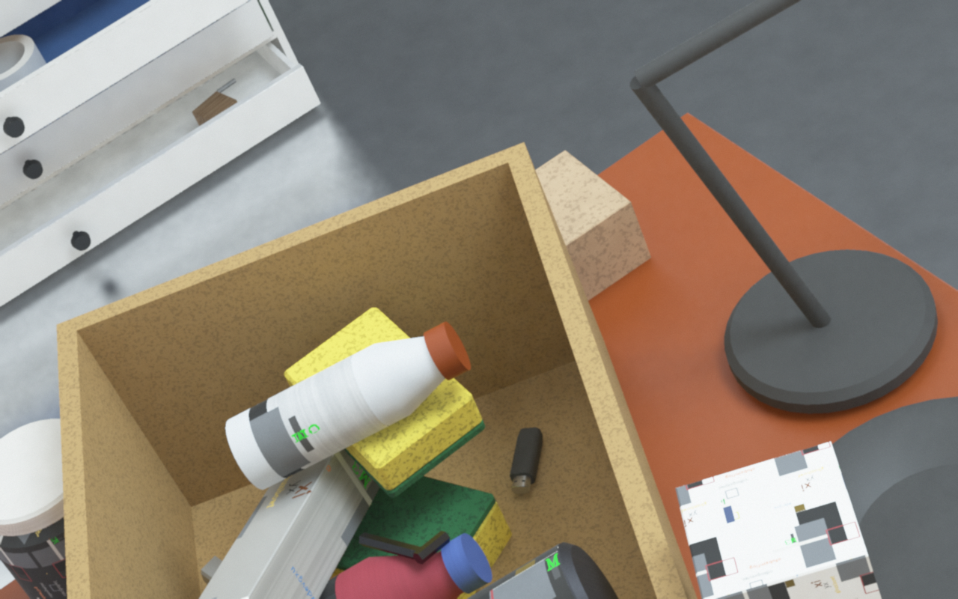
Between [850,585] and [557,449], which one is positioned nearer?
[850,585]

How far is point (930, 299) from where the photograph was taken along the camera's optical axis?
120.4 cm

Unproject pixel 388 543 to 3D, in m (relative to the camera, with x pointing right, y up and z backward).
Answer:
(-0.049, -0.133, -1.096)

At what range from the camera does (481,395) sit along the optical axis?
128.6cm

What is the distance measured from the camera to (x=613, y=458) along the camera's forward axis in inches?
38.63

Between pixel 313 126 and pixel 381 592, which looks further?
pixel 313 126

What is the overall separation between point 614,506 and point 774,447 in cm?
10.0

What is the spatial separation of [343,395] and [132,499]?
0.161 metres

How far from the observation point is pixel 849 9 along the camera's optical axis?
2.661 meters

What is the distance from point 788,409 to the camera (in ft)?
3.904

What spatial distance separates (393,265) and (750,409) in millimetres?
231

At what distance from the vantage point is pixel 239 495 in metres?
1.294

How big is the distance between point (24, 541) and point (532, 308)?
0.337 metres

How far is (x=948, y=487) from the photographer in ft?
3.657

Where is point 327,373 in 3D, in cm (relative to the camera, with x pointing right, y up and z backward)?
(-8.4, -4.1, -111.3)

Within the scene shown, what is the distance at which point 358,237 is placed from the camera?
1.188 meters
